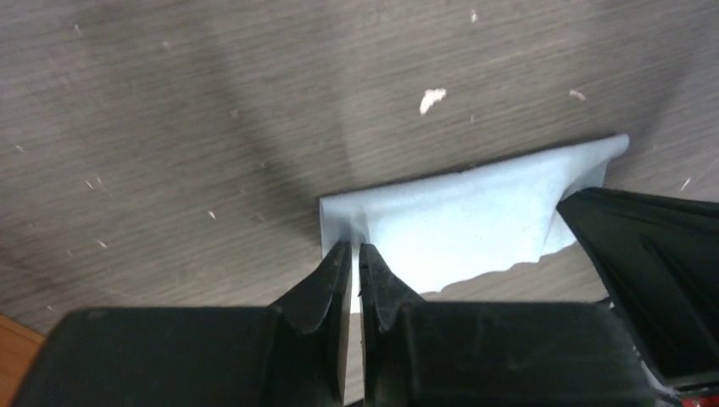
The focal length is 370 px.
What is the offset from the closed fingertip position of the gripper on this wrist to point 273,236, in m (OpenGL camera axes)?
(-0.029, 0.007, 0.013)

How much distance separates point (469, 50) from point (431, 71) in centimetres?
1.4

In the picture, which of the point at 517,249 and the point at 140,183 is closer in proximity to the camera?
the point at 140,183

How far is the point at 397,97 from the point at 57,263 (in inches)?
4.75

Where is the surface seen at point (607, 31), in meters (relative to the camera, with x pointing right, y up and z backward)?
(0.089, 0.063, -0.130)

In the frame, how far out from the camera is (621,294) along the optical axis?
153 mm

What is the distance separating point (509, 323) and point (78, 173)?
117 mm

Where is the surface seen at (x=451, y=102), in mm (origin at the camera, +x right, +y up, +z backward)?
(32, 36, -127)

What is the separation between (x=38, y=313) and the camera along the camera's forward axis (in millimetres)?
123

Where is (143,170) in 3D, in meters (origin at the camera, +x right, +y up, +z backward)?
(-0.063, 0.011, -0.107)

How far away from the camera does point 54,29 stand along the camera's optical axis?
8.2 cm

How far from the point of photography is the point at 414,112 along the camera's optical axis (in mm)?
124

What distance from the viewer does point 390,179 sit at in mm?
138

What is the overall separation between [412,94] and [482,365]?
0.337 feet

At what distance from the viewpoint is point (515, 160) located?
0.152m

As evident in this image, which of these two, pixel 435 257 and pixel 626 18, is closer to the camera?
pixel 626 18

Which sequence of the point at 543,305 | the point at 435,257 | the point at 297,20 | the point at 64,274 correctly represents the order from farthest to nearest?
the point at 435,257 > the point at 64,274 > the point at 297,20 > the point at 543,305

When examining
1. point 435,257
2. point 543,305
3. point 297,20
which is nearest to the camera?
point 543,305

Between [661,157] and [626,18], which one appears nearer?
[626,18]

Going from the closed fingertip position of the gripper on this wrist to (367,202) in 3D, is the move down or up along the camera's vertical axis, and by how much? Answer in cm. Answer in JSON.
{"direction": "up", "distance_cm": 1.9}

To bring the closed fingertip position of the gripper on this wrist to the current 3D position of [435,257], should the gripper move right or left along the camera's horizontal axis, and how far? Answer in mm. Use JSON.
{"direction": "right", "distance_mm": 38}

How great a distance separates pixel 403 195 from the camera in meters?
0.141

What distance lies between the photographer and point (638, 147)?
0.571 ft

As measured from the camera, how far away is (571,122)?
0.151 metres

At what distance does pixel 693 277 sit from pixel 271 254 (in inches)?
6.14

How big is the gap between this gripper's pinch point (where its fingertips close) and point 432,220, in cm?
3.6

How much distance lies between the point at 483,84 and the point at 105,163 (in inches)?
4.76
